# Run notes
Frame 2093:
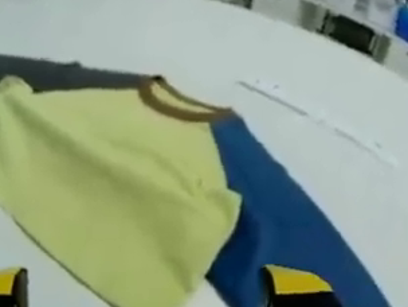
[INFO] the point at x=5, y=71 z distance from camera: 38.1 cm
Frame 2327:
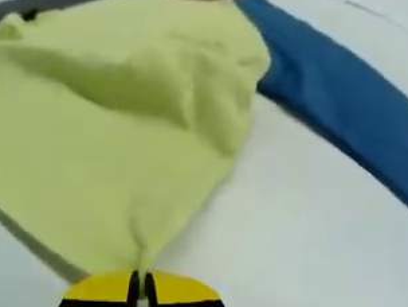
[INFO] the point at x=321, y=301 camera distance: 12.8 cm
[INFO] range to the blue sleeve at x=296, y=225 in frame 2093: 24.9 cm
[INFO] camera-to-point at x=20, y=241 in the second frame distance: 14.2 cm
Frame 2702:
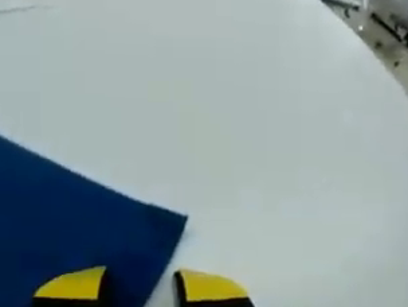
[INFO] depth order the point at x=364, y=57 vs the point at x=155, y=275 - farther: the point at x=364, y=57
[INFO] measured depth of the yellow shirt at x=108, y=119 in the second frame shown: 18.9 cm
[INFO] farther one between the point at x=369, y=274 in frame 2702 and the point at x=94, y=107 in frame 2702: the point at x=94, y=107 in frame 2702
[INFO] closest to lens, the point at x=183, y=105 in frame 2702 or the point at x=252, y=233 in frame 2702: the point at x=252, y=233 in frame 2702
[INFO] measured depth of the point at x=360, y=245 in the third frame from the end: 24.6 cm
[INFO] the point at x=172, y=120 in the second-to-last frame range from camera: 18.3 cm
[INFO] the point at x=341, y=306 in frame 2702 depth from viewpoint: 11.9 cm
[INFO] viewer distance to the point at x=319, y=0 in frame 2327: 36.1 cm
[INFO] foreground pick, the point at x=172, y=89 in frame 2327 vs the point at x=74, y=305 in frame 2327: the point at x=74, y=305 in frame 2327
